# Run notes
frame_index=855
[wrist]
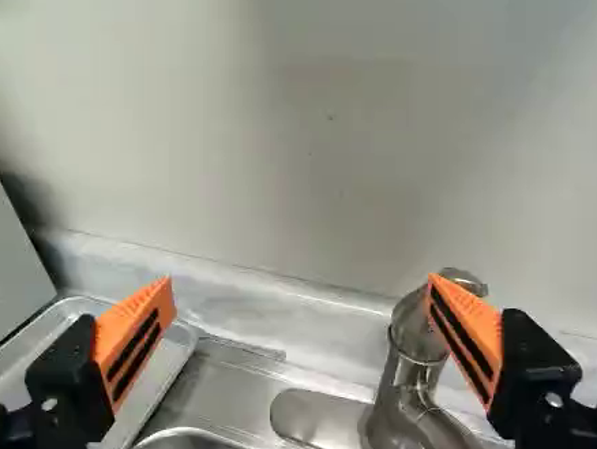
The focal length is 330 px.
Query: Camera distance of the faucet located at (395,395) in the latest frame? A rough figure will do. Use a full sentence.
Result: The distance between the camera and the faucet located at (395,395) in the latest frame comes out to 11 in.
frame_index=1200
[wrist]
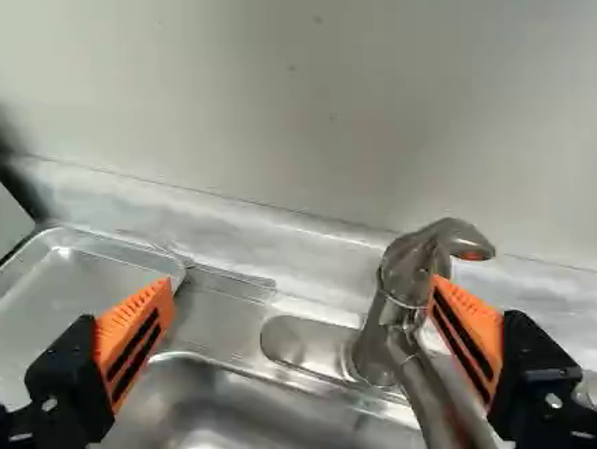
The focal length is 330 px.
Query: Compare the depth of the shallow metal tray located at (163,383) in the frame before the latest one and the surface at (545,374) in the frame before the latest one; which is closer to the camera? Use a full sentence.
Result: Weighing the shallow metal tray located at (163,383) in the frame before the latest one against the surface at (545,374) in the frame before the latest one for camera distance, the nearer is the surface at (545,374) in the frame before the latest one.
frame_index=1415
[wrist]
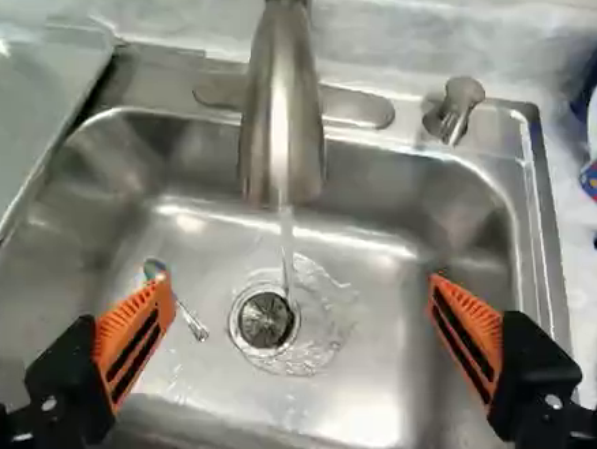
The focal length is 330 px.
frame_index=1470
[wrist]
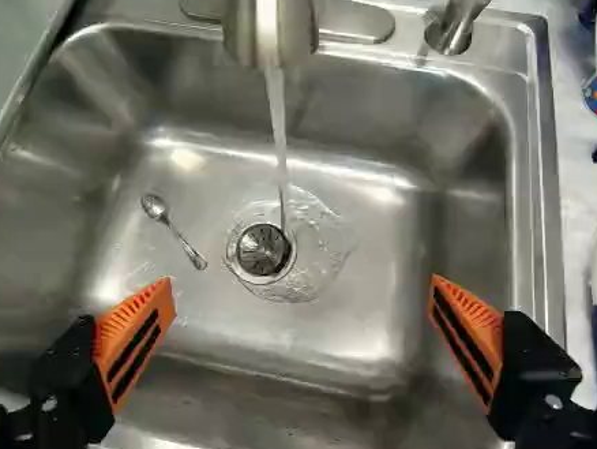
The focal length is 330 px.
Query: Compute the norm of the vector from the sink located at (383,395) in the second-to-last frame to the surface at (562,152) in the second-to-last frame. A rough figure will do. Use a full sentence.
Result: The surface at (562,152) in the second-to-last frame lies at a distance from the sink located at (383,395) in the second-to-last frame of about 16 in.
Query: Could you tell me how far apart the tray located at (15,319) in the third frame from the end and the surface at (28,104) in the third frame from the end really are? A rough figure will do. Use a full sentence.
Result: The tray located at (15,319) in the third frame from the end and the surface at (28,104) in the third frame from the end sit about 10 in from each other.
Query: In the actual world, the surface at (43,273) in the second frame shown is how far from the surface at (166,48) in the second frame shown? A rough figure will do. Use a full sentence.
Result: The Euclidean distance from the surface at (43,273) in the second frame shown to the surface at (166,48) in the second frame shown measures 14 in.
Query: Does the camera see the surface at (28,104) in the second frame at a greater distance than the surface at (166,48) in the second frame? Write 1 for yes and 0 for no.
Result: 1
